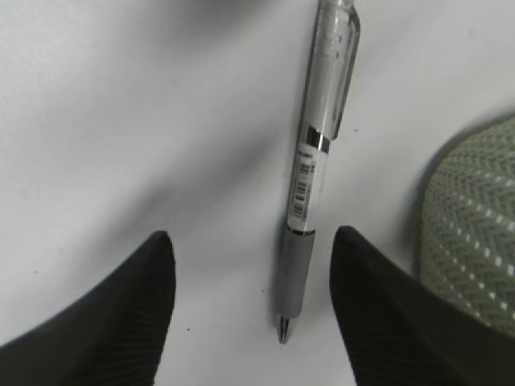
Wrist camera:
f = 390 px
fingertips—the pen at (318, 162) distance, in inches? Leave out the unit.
1.7

